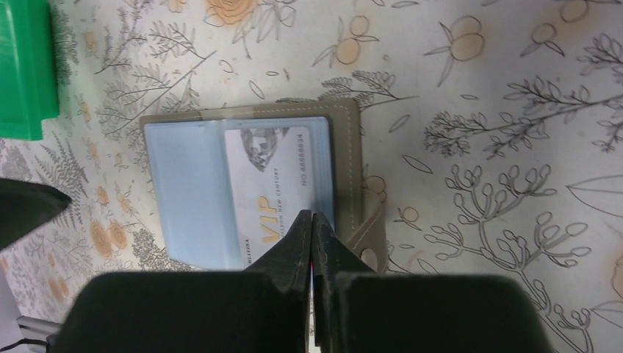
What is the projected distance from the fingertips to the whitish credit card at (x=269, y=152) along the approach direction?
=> About 30 mm
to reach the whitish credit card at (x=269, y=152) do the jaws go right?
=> No
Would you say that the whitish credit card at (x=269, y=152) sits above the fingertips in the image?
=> Yes
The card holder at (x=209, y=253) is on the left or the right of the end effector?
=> Left
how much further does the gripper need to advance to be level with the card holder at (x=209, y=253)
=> About 12 mm
